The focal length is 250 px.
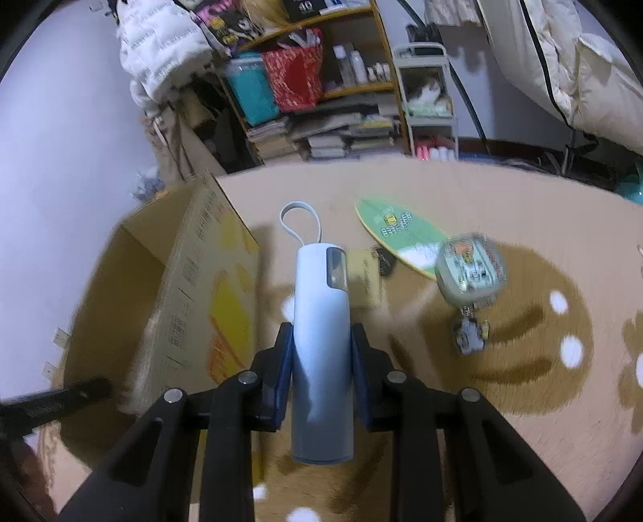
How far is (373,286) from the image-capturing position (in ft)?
0.660

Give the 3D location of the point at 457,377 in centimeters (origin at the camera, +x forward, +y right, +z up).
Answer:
(14.3, 9.7, -7.8)

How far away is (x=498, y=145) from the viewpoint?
0.881m

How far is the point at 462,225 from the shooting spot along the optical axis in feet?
0.718

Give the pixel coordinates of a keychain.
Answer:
(470,275)

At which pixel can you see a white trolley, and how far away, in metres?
[426, 100], 0.695 metres

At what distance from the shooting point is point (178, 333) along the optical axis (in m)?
0.112

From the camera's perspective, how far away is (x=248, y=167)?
1176mm

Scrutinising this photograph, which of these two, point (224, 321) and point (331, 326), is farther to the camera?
point (224, 321)

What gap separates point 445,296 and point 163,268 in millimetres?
316

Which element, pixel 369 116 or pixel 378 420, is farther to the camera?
pixel 369 116

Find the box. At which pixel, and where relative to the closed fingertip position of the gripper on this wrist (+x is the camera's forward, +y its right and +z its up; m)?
(209, 289), offset (0.025, -0.075, 0.021)

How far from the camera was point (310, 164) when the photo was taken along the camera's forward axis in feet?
1.279

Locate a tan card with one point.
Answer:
(364, 283)

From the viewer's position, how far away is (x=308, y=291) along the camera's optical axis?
0.369ft

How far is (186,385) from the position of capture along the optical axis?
103 millimetres

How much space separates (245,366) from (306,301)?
101mm

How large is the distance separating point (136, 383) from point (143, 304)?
0.091 m

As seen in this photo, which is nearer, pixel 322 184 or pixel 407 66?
pixel 322 184

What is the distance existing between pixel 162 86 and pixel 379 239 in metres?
0.866

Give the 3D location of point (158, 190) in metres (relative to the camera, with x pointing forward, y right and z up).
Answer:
(1.019, -0.823, 0.386)
